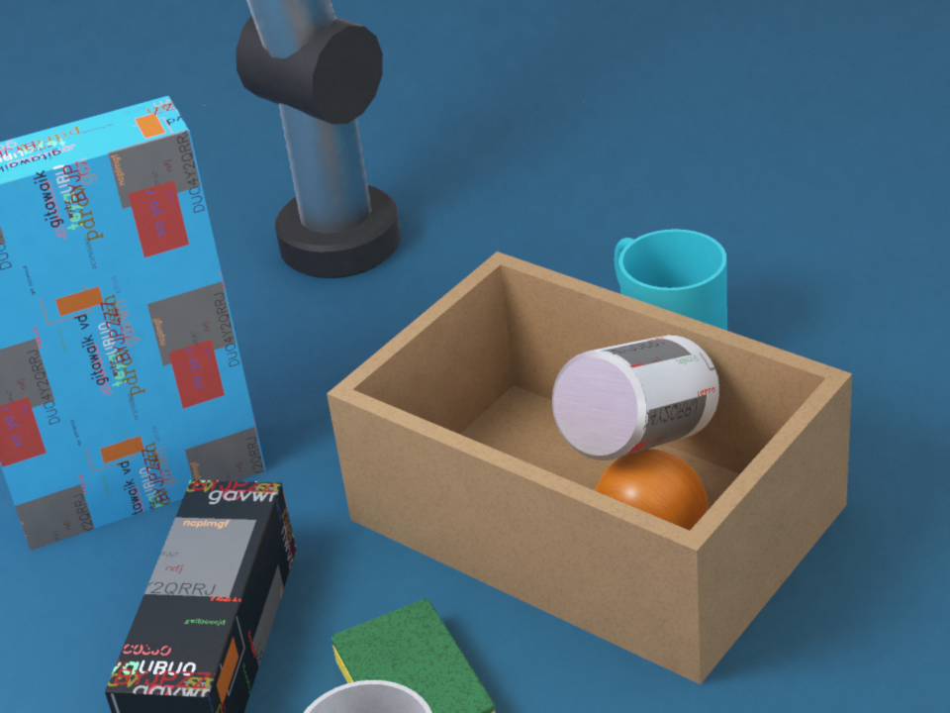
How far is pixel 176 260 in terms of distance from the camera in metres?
1.211

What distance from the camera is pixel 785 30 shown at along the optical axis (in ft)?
5.994

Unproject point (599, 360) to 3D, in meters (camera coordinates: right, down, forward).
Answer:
(0.082, 0.003, 1.158)

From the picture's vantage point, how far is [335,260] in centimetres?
152.8

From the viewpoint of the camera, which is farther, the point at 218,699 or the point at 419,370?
the point at 419,370

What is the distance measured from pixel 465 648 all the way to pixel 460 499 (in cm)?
10.0

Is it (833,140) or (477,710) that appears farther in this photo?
(833,140)

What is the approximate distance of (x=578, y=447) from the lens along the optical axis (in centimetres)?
117.6

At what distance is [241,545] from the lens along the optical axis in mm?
1181

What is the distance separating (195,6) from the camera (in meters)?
2.010

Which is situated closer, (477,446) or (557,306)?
(477,446)

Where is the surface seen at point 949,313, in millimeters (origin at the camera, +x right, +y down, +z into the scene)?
(385, -35, 1418)

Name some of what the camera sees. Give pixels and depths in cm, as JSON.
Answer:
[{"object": "box", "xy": [113, 326], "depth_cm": 122.0}]

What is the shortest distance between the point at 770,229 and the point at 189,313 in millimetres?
557

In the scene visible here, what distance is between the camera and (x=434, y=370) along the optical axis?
129.6cm

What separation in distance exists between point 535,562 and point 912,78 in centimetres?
79.0

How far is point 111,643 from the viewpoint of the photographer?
47.79 inches

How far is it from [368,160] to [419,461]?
572mm
